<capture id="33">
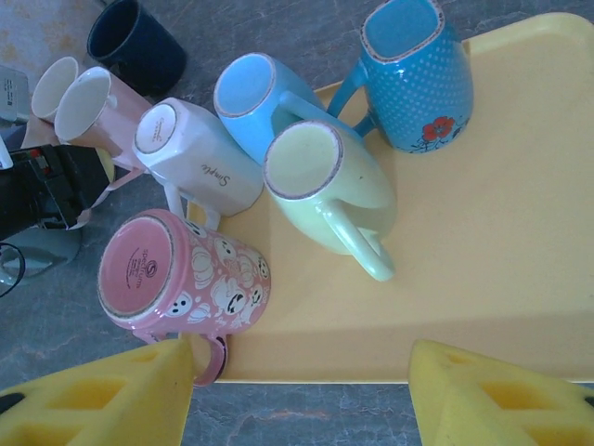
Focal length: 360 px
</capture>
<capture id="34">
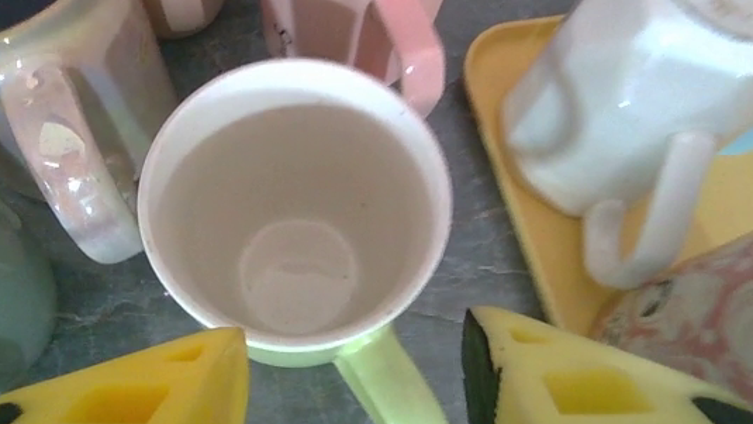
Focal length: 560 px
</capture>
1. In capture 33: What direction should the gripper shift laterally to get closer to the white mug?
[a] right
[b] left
b
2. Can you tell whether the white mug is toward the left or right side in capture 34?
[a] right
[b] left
a
